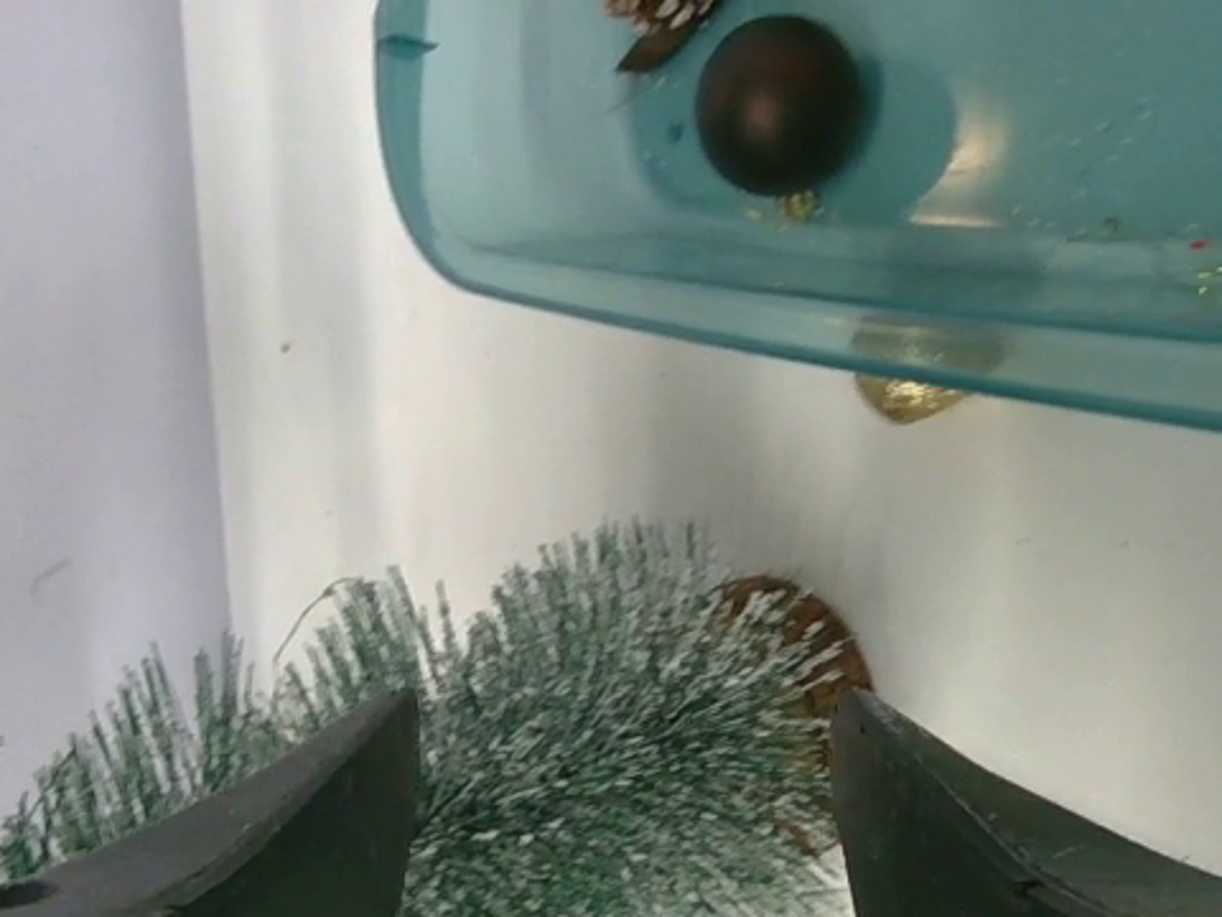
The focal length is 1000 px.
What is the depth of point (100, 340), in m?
0.732
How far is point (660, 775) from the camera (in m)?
0.254
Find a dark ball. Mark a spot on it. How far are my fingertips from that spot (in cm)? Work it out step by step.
Where the fingertips would meet: at (622, 710), depth: about 14.9 cm
Dark ball: at (780, 87), depth: about 26.0 cm
Ahead = object depth - fingertip depth = 26.0 - 14.9 = 11.1 cm
Right of the fingertips: about 4.1 cm
Down from the fingertips: about -15.0 cm
Distance = sqrt(ahead^2 + right^2 + down^2) = sqrt(11.1^2 + 4.1^2 + (-15.0)^2) = 19.1 cm
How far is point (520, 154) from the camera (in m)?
0.417
